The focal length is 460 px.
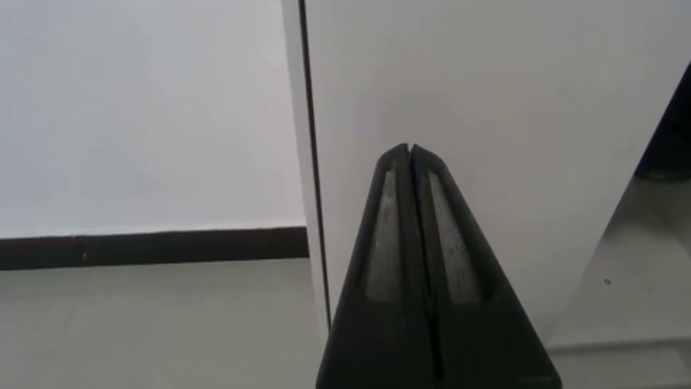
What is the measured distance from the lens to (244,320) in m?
0.63

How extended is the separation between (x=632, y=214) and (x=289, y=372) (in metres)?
0.48

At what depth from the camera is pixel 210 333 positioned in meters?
0.62

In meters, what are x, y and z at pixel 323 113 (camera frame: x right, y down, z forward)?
(-0.011, -0.043, 0.242)

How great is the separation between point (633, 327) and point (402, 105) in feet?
1.34

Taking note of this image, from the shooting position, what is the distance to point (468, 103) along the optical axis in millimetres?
247

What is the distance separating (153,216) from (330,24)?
20.33 inches

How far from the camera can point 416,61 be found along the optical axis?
0.23 m

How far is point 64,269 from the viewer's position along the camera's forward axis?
2.275 ft

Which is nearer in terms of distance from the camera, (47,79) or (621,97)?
(621,97)

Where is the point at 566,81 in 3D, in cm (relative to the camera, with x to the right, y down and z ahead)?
(12.0, -6.2, 24.2)

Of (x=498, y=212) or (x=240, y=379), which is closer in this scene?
(x=498, y=212)

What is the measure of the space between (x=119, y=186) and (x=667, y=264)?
688 millimetres

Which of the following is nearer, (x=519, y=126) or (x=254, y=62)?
(x=519, y=126)

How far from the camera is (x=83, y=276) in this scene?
0.69 metres

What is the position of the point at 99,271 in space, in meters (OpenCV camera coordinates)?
(-0.357, 0.111, 0.692)

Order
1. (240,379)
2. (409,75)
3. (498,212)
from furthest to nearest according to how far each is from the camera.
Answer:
1. (240,379)
2. (498,212)
3. (409,75)

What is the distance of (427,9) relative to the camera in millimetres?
209

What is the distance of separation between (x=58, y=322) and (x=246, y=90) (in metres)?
0.41

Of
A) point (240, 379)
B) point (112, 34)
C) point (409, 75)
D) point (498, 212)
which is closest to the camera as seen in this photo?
point (409, 75)

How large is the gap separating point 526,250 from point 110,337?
0.54 metres

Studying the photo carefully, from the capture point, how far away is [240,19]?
1.527 ft

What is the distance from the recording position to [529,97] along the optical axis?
0.25 meters
